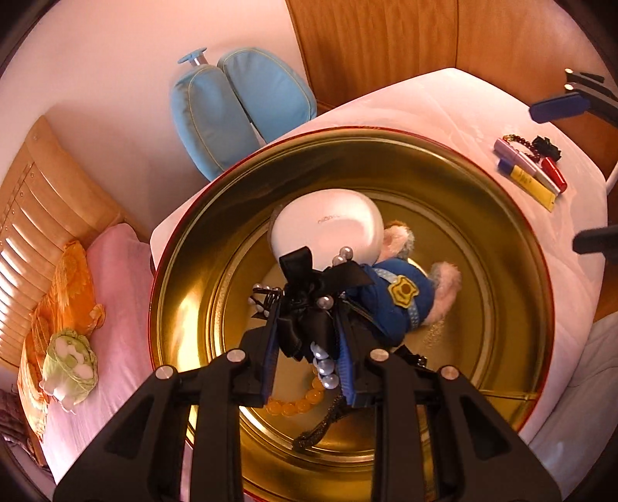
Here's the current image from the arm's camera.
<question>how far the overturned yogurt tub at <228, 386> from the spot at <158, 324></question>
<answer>I can't tell, because I don't see any overturned yogurt tub.</answer>
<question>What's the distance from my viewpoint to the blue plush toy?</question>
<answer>approximately 13.5 cm</answer>
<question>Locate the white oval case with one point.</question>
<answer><328, 228></answer>
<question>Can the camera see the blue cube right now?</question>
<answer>no</answer>
